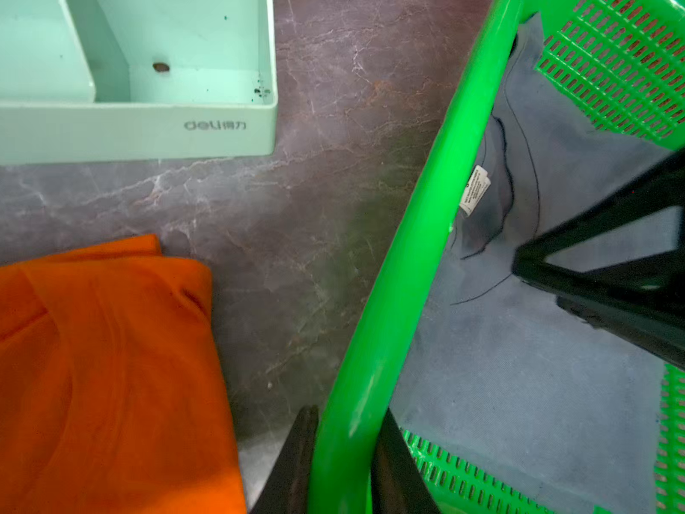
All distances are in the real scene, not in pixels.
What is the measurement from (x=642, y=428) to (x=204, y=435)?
258mm

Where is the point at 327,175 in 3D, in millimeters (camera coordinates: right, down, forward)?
(-10, -53, 200)

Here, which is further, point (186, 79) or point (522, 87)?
point (522, 87)

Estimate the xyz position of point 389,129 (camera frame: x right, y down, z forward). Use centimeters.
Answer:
(3.7, -9.2, 22.3)

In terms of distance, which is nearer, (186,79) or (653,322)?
(653,322)

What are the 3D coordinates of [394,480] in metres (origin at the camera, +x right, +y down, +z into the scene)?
(0.012, 0.047, 0.064)

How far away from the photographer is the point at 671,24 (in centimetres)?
20.2

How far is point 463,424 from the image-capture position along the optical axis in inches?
6.16

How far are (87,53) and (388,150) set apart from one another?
0.17 meters

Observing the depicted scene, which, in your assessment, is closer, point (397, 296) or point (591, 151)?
point (397, 296)

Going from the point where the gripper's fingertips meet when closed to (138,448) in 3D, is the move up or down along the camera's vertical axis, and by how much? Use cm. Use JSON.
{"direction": "down", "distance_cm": 2.9}

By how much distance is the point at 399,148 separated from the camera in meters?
0.22

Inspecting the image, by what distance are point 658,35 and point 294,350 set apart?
13.05 inches

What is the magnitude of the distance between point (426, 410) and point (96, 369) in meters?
0.16

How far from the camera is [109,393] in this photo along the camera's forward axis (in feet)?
0.42

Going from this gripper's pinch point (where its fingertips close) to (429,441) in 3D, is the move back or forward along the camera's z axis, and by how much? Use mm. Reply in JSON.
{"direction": "forward", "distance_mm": 59}

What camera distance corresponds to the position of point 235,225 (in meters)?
0.17

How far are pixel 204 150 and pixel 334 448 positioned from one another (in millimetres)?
167

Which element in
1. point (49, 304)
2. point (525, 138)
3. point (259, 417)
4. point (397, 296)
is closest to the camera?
point (397, 296)

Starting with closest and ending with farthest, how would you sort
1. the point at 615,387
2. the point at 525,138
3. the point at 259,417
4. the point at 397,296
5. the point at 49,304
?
the point at 397,296, the point at 49,304, the point at 259,417, the point at 615,387, the point at 525,138

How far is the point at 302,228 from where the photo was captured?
186mm

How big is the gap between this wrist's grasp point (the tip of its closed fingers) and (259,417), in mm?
80

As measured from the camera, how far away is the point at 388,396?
7.8cm

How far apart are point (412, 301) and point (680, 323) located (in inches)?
2.85

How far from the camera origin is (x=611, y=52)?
0.737 ft

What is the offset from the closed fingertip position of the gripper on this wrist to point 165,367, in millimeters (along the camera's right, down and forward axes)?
(-83, -1, 40)

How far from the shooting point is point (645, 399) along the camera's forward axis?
18.7cm
